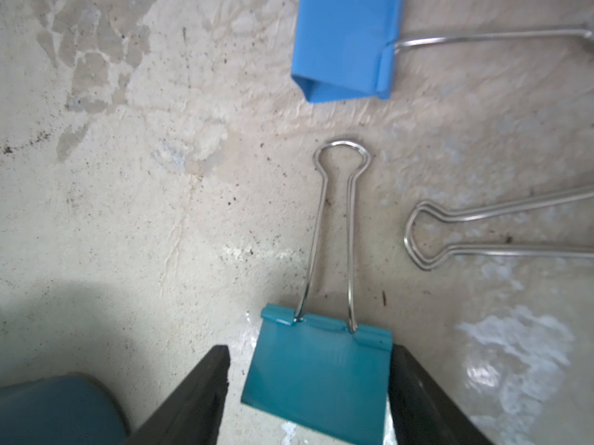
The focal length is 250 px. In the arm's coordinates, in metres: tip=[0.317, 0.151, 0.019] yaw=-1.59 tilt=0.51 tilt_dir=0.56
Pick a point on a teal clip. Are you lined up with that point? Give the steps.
Teal clip: pixel (318, 377)
Spot straight below the gripper: (309, 362)
Error right in the picture ~ 0.005 m
Error up in the picture ~ 0.000 m
Picture right, in the arm's axes = (cos(yaw), sin(yaw)) = (cos(-1.59), sin(-1.59)) = (-0.019, -1.000)
Picture up, in the arm's axes = (-sin(yaw), cos(yaw)) = (1.000, -0.019)
Move = error right * picture right + error up * picture up = 0.005 * (-0.019, -1.000) + 0.000 * (1.000, -0.019) = (0.000, -0.005) m
Target = tip + move = (0.317, 0.151) + (0.000, -0.005) = (0.317, 0.146) m
Distance to move = sqrt(0.000**2 + (-0.005)**2) = 0.005 m
Lined up (within 0.02 m)? 0.005 < 0.02, so yes
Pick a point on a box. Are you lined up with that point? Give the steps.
Box: pixel (32, 408)
Spot straight below the gripper: (309, 362)
Error right in the picture ~ -0.141 m
Error up in the picture ~ -0.039 m
Picture right, in the arm's axes = (cos(yaw), sin(yaw)) = (cos(-1.59), sin(-1.59)) = (-0.019, -1.000)
Picture up, in the arm's axes = (-sin(yaw), cos(yaw)) = (1.000, -0.019)
Move = error right * picture right + error up * picture up = -0.141 * (-0.019, -1.000) + (-0.039) * (1.000, -0.019) = (-0.036, 0.142) m
Target = tip + move = (0.317, 0.151) + (-0.036, 0.142) = (0.281, 0.293) m
Distance to move = sqrt((-0.036)**2 + 0.142**2) = 0.146 m
Lined up (within 0.02 m)? 0.146 >= 0.02, so no
